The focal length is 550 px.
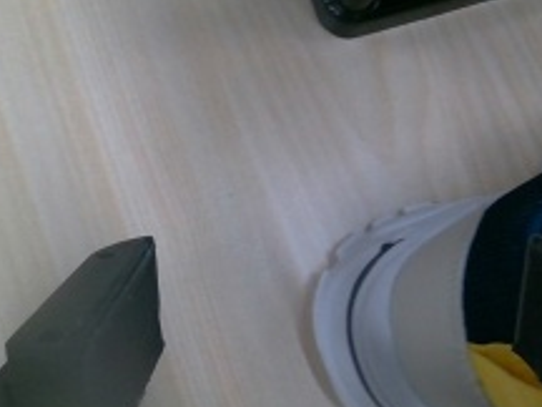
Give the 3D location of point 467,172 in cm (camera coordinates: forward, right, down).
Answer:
(21.6, 7.9, -1.2)

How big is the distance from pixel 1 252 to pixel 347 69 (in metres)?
0.146

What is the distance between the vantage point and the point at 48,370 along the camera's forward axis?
0.066 metres

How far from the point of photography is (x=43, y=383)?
0.066 m

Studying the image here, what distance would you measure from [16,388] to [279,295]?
0.464ft

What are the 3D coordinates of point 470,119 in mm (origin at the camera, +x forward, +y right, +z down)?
(219, 80, -34)

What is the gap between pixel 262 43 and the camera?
0.710 ft

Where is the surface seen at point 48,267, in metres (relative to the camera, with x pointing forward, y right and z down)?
(0.197, -0.079, 0.023)

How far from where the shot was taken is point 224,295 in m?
0.202

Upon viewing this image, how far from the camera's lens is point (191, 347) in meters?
0.198

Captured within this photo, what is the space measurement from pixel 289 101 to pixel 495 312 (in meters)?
0.124

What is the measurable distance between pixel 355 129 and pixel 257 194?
4.6 centimetres

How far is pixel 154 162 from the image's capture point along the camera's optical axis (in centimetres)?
20.6

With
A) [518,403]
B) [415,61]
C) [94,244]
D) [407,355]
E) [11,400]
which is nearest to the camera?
[11,400]

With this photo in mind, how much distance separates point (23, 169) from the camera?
202 millimetres

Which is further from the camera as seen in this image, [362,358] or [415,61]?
[415,61]

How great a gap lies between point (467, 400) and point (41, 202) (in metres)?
0.158

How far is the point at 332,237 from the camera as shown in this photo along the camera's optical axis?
0.208 metres

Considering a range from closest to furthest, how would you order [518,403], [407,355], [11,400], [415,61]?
[11,400] < [518,403] < [407,355] < [415,61]

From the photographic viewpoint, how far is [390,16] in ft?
0.694

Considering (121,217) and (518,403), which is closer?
(518,403)

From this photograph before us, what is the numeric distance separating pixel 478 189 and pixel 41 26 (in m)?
0.179

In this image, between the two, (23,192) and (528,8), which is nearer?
(23,192)
